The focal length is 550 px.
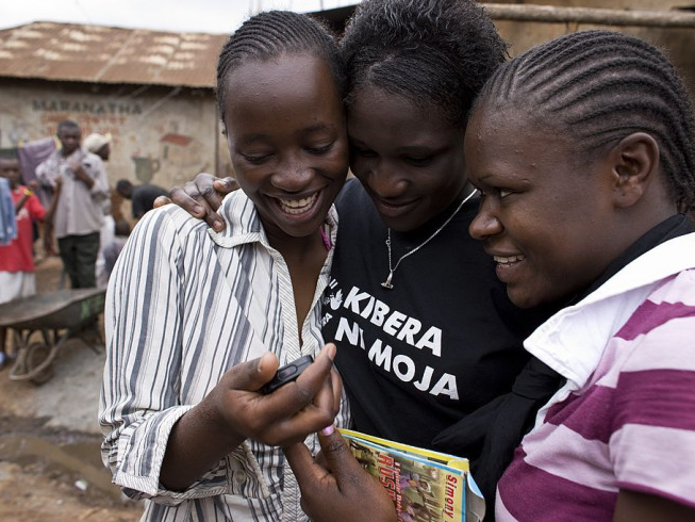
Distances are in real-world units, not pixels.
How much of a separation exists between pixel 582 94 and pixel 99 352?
6472 millimetres

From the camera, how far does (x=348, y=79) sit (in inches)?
56.9

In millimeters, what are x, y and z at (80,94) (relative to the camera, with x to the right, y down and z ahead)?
(-5700, -3556, 11881)

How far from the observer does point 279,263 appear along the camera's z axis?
5.03 feet

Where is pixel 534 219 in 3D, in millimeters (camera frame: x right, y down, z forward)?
(382, -84, 1121)

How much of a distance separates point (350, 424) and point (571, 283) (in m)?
0.76

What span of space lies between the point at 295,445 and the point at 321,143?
0.73m

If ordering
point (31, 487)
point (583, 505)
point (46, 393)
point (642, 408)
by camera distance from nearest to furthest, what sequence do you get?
point (642, 408), point (583, 505), point (31, 487), point (46, 393)

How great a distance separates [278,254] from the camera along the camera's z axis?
5.00ft

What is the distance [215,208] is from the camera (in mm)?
1587

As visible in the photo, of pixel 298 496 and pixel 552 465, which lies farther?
pixel 298 496

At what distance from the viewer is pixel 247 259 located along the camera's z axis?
58.6 inches

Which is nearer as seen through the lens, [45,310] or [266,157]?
[266,157]

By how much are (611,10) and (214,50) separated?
1115 cm

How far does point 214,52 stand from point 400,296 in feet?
41.9

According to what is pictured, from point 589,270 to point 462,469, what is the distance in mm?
488

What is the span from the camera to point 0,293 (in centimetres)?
681

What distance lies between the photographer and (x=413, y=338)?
4.76 ft

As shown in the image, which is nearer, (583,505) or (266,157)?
(583,505)

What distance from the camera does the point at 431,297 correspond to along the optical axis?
149 cm

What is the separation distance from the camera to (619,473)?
2.68 ft

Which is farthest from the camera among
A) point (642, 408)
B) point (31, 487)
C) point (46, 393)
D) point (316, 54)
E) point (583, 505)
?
point (46, 393)

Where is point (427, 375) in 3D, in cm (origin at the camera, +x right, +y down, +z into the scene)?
(20, 29, 141)
